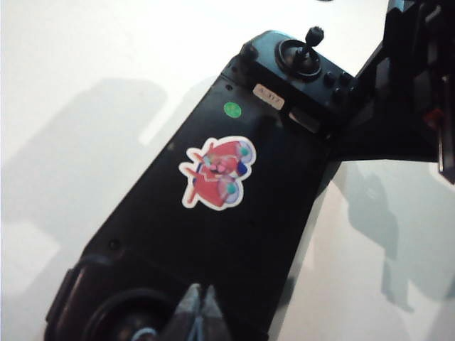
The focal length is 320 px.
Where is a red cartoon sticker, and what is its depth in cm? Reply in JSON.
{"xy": [217, 172], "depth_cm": 15.4}
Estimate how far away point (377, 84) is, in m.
0.156
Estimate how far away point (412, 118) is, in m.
0.142
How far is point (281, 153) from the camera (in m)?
0.174
